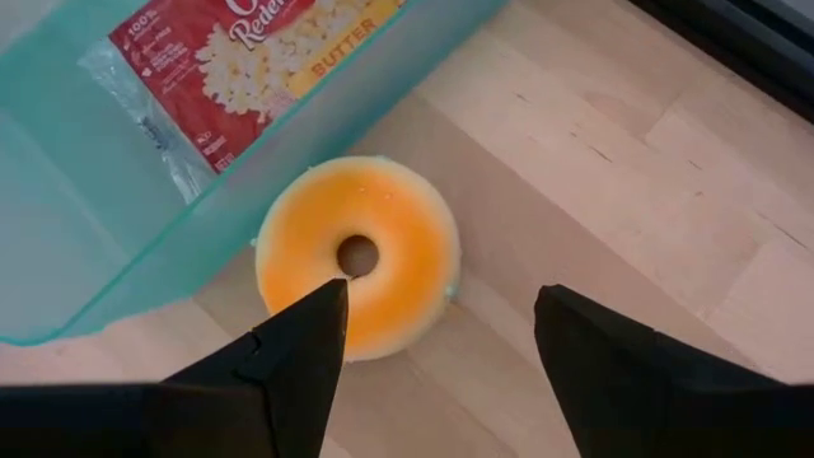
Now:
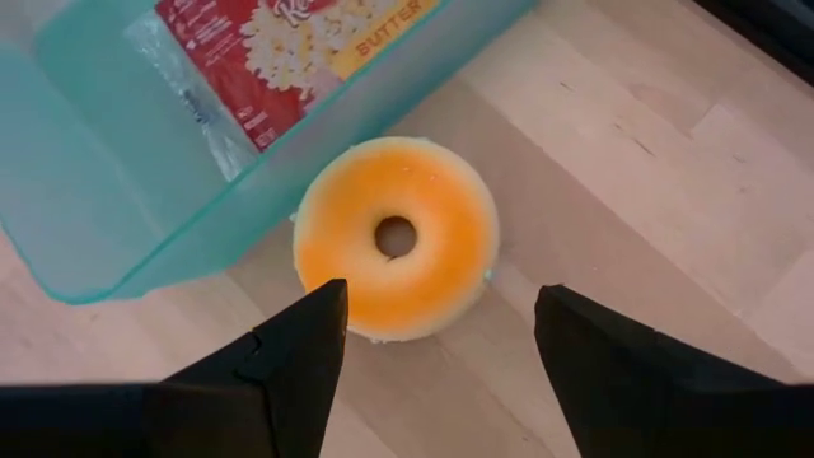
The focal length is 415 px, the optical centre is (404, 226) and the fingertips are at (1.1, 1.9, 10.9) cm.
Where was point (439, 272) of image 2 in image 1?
[402, 289]
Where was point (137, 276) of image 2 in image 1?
[98, 306]
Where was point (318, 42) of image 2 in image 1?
[274, 65]
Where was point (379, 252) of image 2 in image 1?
[342, 272]
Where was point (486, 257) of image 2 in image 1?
[448, 272]
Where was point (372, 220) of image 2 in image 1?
[333, 240]
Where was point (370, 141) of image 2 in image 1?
[328, 162]
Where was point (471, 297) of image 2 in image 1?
[434, 313]
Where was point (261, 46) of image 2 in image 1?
[217, 71]
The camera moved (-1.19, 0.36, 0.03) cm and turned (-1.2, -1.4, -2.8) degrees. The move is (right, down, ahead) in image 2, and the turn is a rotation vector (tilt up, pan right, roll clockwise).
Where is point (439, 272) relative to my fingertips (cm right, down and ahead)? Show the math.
In image 1: (402, 289)
Lens distortion: small
Corrected for the turn = (402, 289) rotated by (1.2, 1.4, 2.8) degrees = (409, 280)
Parallax in x = 409 - 439 = -30 px
Pixels from centre = 409 - 404 = 5 px
Depth = (focal length · move right - pixels from centre · move ahead) / parallax = (415 · (-1.19) - 5 · 0.03) / (-30) = (-493.85 - 0.15) / (-30) = -494 / (-30) = 16.5 cm
Right of the camera = (x - centre x) · depth / focal length = (439 - 404) · 16.5 / 415 = 1.4 cm
Down from the camera = (y - centre y) · depth / focal length = (272 - 226) · 16.5 / 415 = 1.8 cm
From the fingertips = (right, down, depth) - fingertips = (1.4, 1.8, 16.5) - (1.1, 1.9, 10.9) = (0.3, -0.1, 5.6) cm
Between the fingers? no
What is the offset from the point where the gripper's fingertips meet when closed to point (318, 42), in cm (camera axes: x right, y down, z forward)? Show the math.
In image 1: (274, 65)
Lens distortion: small
Corrected for the turn = (274, 65) rotated by (1.2, 1.4, 2.8) degrees = (292, 50)
Parallax in x = 292 - 318 = -26 px
Pixels from centre = 292 - 404 = -112 px
Depth = (focal length · move right - pixels from centre · move ahead) / parallax = (415 · (-1.19) - (-112) · 0.03) / (-26) = (-493.85 - (-3.36)) / (-26) = -490.49 / (-26) = 18.9 cm
Right of the camera = (x - centre x) · depth / focal length = (318 - 404) · 18.9 / 415 = -3.9 cm
Down from the camera = (y - centre y) · depth / focal length = (42 - 226) · 18.9 / 415 = -8.4 cm
From the fingertips = (right, down, depth) - fingertips = (-3.9, -8.4, 18.9) - (1.1, 1.9, 10.9) = (-5.0, -10.3, 8.0) cm
Between the fingers? no
